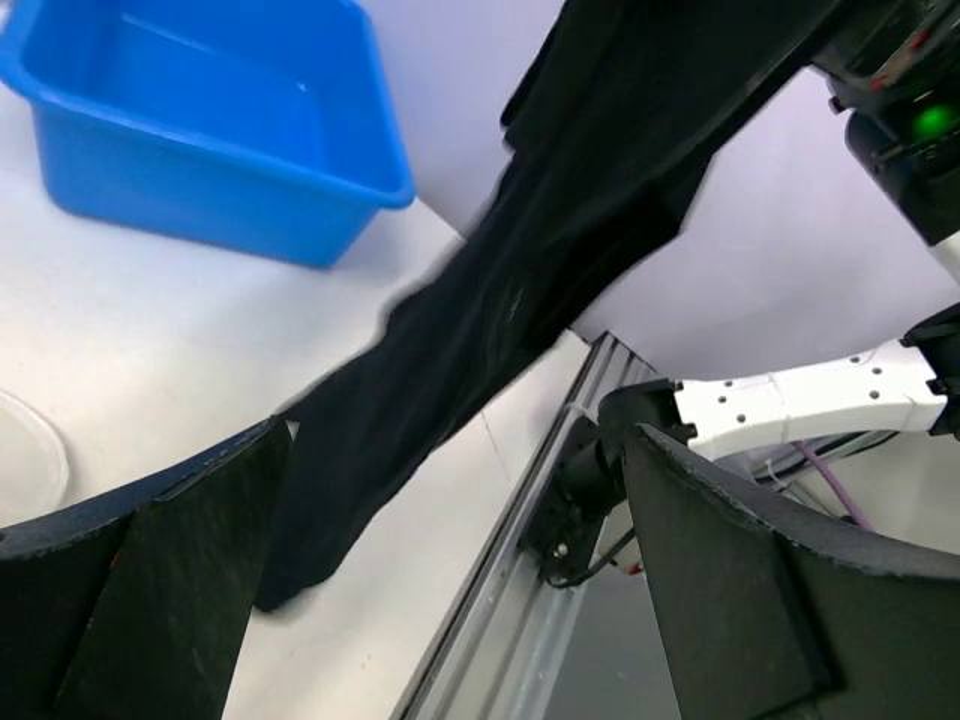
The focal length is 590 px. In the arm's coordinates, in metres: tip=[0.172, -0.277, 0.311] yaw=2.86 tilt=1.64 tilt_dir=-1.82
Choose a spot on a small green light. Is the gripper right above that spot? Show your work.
Small green light: pixel (924, 131)
Spot straight below the gripper: (200, 701)
Error right in the image ≈ 0.188 m
Error up in the image ≈ 0.184 m
Image right, in the arm's axes = (cos(yaw), sin(yaw)) = (cos(2.86), sin(2.86)) = (-0.961, 0.278)
Image up, in the arm's axes = (-sin(yaw), cos(yaw)) = (-0.278, -0.961)
Move = error right × image right + error up × image up = 0.188 × (-0.961, 0.278) + 0.184 × (-0.278, -0.961) = (-0.232, -0.125) m
Target = tip + move = (0.172, -0.277) + (-0.232, -0.125) = (-0.060, -0.402) m
Distance to move = √((-0.232)² + (-0.125)²) = 0.264 m
Lined up (within 0.02 m)? 0.264 ≥ 0.02, so no
